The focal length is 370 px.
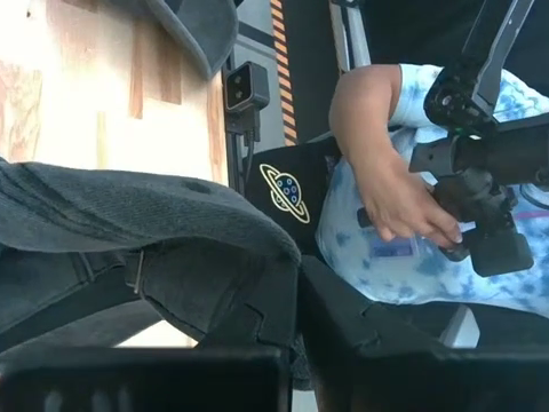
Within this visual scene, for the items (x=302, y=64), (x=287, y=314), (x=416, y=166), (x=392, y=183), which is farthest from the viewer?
(x=302, y=64)

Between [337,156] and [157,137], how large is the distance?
2.118ft

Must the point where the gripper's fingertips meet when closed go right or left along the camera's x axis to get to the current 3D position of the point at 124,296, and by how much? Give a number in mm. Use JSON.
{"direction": "left", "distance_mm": 65}

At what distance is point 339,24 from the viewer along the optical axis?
2258 millimetres

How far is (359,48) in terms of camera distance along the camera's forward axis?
89.64 inches

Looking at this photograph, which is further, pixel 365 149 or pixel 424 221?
pixel 365 149

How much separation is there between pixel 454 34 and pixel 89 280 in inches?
85.59

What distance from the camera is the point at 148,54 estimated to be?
0.382m

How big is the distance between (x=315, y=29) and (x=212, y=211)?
223.0 centimetres

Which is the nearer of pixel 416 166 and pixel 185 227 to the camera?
pixel 185 227

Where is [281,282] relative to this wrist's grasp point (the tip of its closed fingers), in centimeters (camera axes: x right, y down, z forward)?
(-0.5, -0.3, -2.5)

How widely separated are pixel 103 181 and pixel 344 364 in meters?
0.081

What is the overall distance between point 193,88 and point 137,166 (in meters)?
0.119

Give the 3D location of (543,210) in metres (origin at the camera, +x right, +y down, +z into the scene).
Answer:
(0.474, 0.007, 0.659)

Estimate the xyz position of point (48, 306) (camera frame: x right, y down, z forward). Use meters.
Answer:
(-0.091, 0.040, 0.144)

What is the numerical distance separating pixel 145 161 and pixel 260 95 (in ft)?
0.465

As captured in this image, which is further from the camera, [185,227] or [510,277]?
[510,277]

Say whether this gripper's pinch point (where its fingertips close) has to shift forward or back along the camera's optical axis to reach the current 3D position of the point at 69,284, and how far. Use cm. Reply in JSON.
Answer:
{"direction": "forward", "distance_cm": 3.0}

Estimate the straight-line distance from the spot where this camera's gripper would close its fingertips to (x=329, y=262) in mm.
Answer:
797

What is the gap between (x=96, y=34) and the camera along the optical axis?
348 millimetres

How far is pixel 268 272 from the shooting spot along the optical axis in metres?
0.091

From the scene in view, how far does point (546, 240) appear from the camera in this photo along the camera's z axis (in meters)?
0.673

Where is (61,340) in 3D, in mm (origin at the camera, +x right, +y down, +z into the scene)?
(-88, 56, 149)

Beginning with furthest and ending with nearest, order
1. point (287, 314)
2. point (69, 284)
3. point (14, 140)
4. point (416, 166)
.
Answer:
point (416, 166)
point (14, 140)
point (69, 284)
point (287, 314)

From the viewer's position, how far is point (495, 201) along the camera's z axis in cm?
45.1

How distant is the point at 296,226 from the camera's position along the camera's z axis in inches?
34.97

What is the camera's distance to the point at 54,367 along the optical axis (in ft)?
0.112
